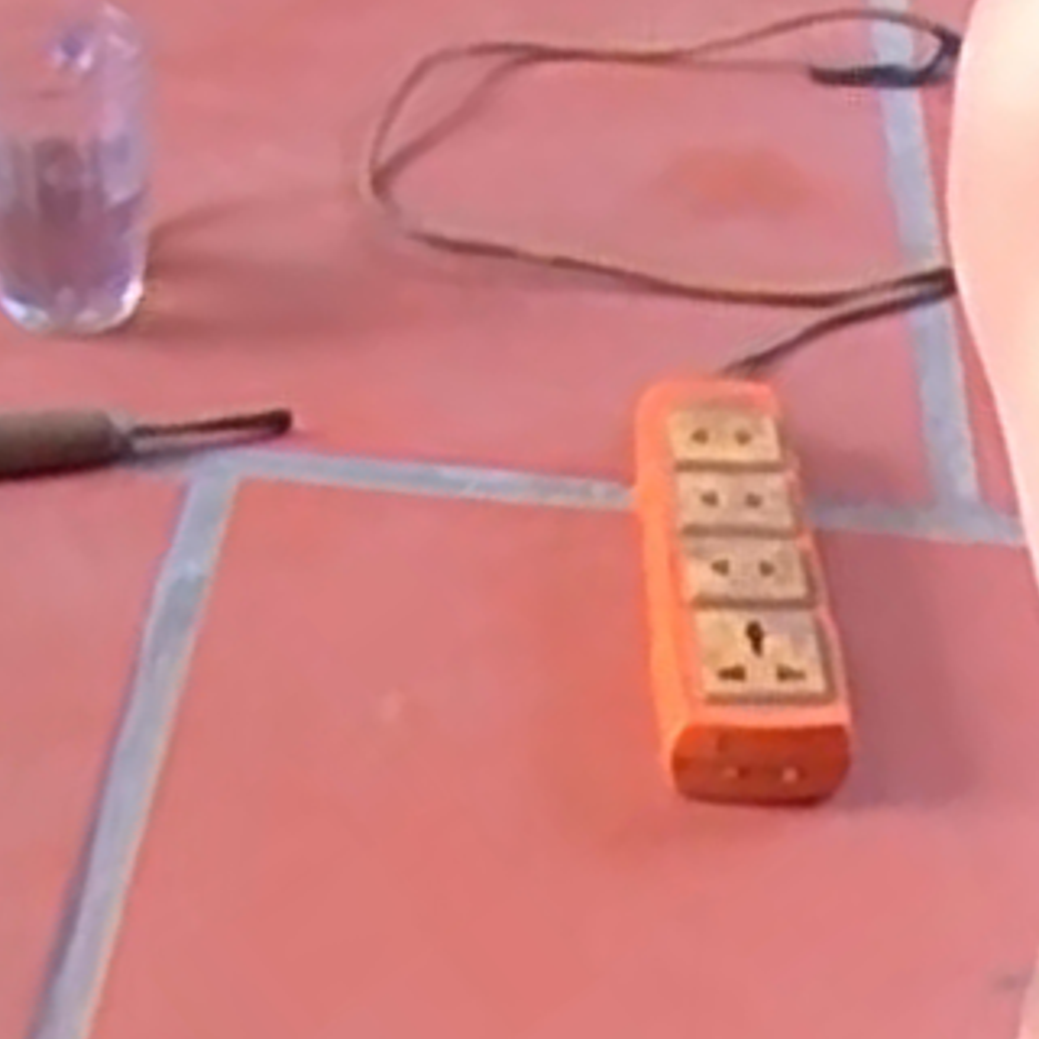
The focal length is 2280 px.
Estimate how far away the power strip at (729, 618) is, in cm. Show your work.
Edge pixels: (710, 379), (765, 807)
Physical size ~ 15.5 cm
Size in the image = sqrt((765 - 710)**2 + (807 - 379)**2) = 432 px
Depth = focal length * physical size / size in the image = 2280 * 15.5 / 432 = 81.8 cm
